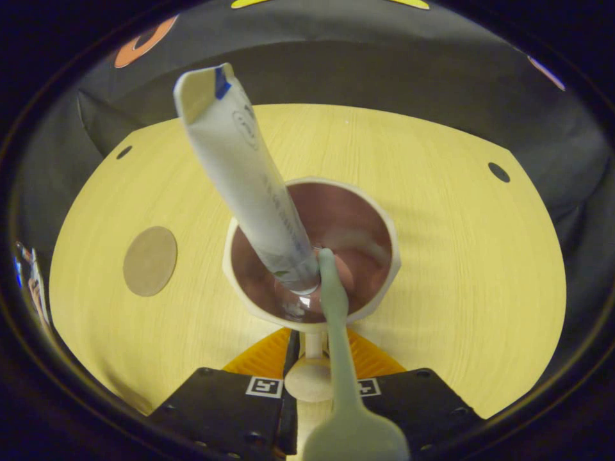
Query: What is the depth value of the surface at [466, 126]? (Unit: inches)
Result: Roughly 11.2 inches from the viewpoint.
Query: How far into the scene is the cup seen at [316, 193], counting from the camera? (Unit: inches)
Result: The depth is 4.1 inches.
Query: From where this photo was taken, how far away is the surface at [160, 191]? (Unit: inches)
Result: 9.6 inches, roughly.
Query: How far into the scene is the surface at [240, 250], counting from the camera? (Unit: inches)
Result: Estimated at 3.6 inches.
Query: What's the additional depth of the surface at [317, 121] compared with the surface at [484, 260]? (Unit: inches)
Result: My estimate is 5.1 inches.
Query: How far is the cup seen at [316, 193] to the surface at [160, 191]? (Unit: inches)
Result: Approximately 10.6 inches.
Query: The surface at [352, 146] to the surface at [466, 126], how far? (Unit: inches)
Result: Best guess: 12.0 inches.
